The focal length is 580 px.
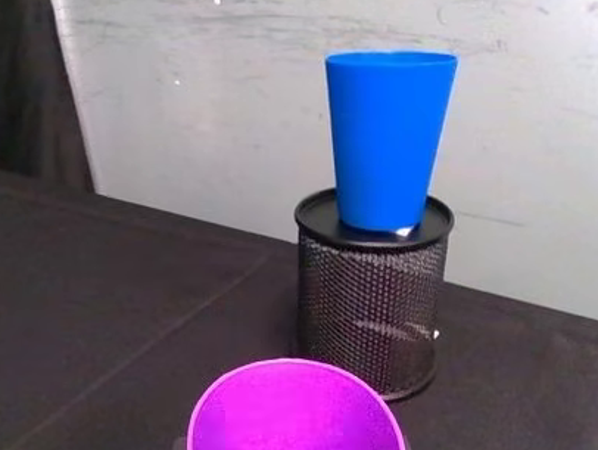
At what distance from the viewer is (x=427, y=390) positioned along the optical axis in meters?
0.337

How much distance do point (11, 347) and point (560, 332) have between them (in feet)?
1.197

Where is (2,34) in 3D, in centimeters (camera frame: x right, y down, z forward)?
(-45.0, -28.9, 86.3)

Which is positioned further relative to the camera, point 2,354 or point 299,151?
point 299,151

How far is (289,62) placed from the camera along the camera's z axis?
2.562 feet

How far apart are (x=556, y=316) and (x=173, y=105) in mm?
675

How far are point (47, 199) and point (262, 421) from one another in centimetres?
53.3

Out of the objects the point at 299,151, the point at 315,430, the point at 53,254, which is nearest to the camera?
the point at 315,430

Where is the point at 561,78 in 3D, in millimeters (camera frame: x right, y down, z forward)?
(264, -146, 622)

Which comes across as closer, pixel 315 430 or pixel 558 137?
pixel 315 430

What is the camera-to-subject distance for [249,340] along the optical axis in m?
0.378

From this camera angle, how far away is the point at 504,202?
69.6cm

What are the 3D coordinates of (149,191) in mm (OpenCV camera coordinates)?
(-265, -60, 1018)

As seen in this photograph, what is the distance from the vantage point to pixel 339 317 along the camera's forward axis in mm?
310

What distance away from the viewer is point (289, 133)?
2.688 feet

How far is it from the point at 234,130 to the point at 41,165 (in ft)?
1.163

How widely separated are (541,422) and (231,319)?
201 mm

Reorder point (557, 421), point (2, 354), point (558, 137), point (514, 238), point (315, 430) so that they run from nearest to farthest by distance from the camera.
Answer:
point (315, 430) → point (557, 421) → point (2, 354) → point (558, 137) → point (514, 238)

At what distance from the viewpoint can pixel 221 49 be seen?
2.727ft

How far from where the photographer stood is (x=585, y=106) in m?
0.619

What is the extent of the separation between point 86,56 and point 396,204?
0.848m

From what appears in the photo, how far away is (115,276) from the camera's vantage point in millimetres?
457

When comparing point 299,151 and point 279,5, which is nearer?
point 279,5
